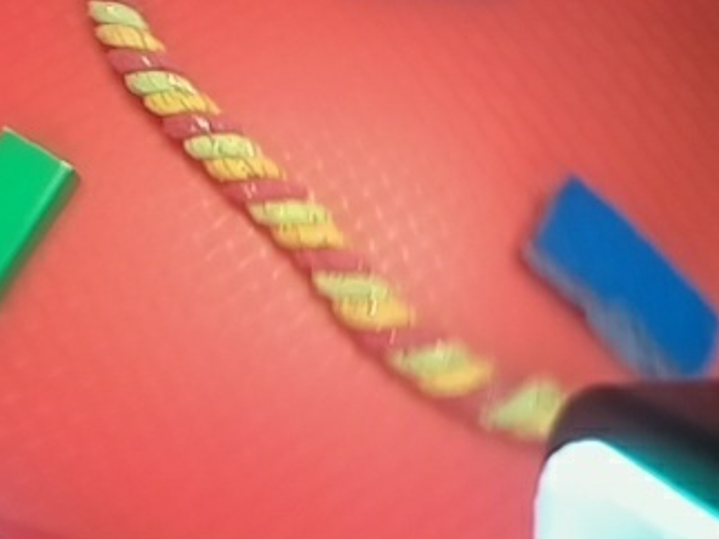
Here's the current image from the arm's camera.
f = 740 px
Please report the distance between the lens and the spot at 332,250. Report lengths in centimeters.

26.4 cm

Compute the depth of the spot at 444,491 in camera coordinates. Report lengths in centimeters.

26.1 cm

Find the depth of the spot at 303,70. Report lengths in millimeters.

277 mm

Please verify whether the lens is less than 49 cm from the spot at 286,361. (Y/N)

Y

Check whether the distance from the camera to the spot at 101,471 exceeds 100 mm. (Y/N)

Y

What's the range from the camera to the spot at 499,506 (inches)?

10.4 in

